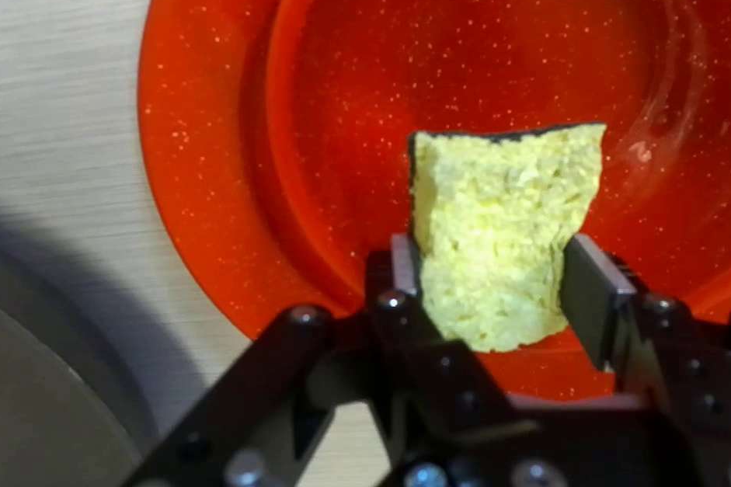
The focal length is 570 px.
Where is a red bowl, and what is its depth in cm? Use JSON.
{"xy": [676, 35], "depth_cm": 19.4}
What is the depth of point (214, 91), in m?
0.203
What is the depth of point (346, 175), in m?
0.218
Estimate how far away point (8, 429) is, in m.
0.319
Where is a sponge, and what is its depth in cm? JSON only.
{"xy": [502, 186], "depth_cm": 14.8}
